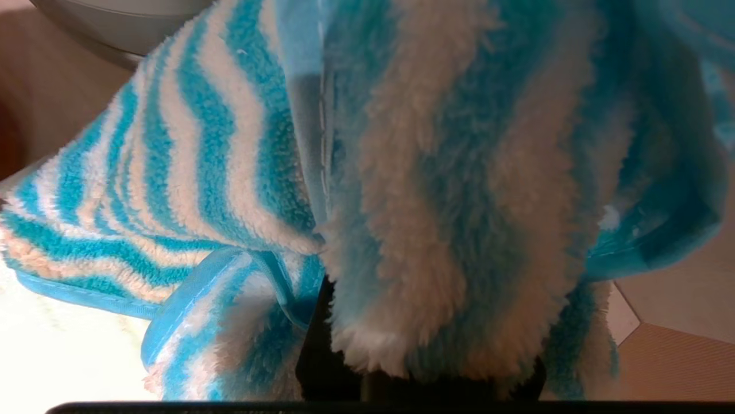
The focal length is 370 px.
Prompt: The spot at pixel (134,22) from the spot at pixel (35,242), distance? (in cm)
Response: 8.4

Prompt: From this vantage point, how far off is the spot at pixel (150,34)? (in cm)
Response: 13.8

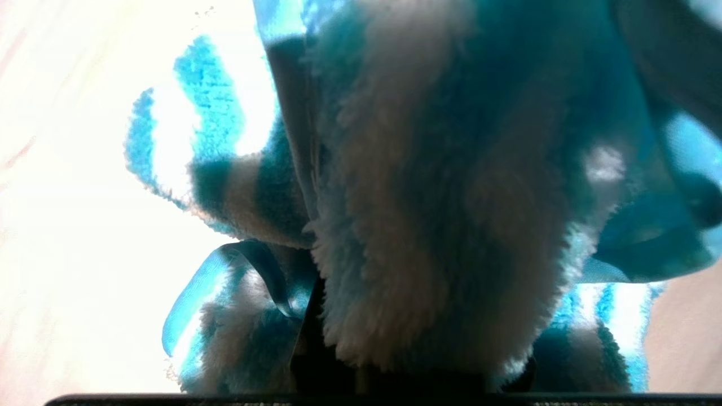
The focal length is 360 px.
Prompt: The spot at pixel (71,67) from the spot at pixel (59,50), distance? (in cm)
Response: 0.8

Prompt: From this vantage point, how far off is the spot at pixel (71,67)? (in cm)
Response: 13.6

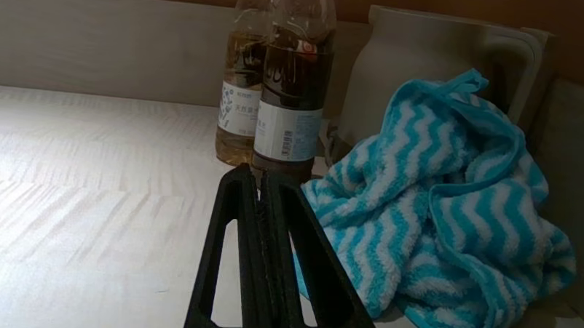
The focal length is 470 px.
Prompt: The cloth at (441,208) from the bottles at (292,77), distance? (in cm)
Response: 18.3

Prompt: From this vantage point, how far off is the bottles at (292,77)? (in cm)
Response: 45.1

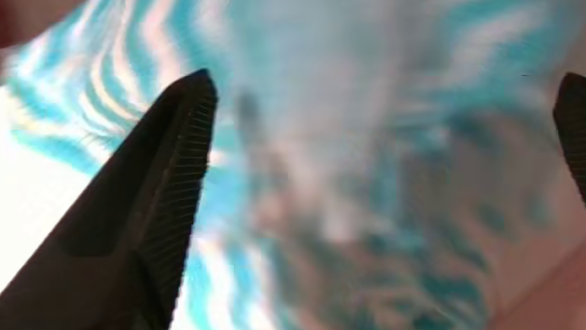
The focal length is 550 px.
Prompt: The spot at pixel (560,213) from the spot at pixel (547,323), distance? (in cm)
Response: 5.3

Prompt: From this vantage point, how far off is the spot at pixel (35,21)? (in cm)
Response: 28.6

